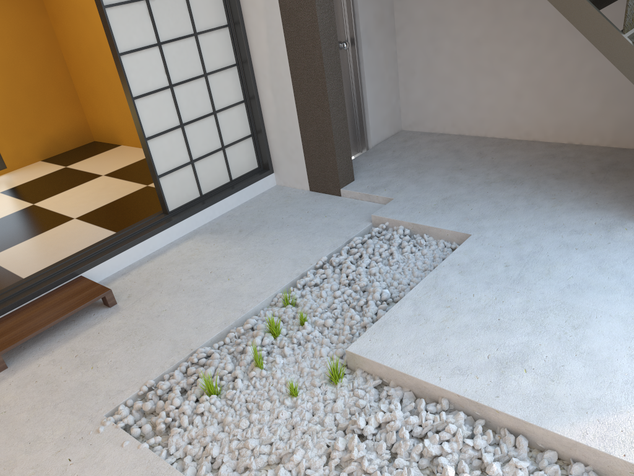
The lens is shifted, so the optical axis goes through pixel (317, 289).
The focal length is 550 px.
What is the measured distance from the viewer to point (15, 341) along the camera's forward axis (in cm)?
280

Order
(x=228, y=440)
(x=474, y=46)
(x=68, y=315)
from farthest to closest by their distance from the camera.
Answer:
(x=474, y=46)
(x=68, y=315)
(x=228, y=440)

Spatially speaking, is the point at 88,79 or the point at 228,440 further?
the point at 88,79

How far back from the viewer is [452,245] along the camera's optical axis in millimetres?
3205

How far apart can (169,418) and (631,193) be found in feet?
9.51

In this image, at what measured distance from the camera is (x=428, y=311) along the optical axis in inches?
101

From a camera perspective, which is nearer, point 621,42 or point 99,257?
point 621,42

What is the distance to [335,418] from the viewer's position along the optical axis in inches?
86.8

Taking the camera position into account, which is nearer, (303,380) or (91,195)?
(303,380)

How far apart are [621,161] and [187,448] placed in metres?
3.33

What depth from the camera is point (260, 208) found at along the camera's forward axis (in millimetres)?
4075

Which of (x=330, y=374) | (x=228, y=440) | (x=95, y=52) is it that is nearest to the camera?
(x=228, y=440)

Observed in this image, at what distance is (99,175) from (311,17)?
254 centimetres

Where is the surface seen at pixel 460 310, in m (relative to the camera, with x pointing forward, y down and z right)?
(2.53, 0.10, 0.67)

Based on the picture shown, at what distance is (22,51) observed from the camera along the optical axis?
17.4 ft

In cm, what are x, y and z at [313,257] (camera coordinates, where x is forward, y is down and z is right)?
(331, -19, -2)

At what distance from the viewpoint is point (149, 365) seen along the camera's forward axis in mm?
2628

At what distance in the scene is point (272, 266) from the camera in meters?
3.29

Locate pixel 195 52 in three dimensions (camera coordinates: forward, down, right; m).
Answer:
(3.70, -1.60, -0.82)

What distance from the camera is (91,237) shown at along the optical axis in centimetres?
375

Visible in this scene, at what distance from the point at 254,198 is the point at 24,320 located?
6.29ft

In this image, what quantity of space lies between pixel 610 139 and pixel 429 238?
5.57 ft

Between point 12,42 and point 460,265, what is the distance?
16.1 ft
